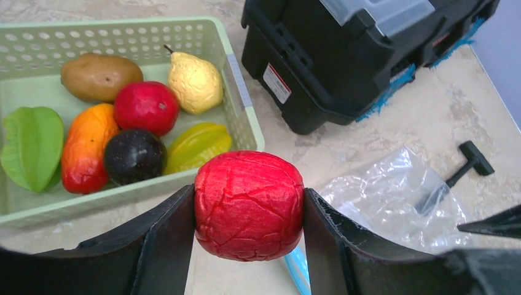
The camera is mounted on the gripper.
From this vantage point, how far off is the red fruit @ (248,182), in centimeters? About 13.3 cm.
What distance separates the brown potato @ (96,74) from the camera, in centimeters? About 31.8 cm.
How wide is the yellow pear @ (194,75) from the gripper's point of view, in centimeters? About 6.4 cm.
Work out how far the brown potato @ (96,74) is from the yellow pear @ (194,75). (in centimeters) About 11.6 cm.
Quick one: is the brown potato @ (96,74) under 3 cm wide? No.
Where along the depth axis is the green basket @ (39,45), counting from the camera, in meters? About 0.309 m.
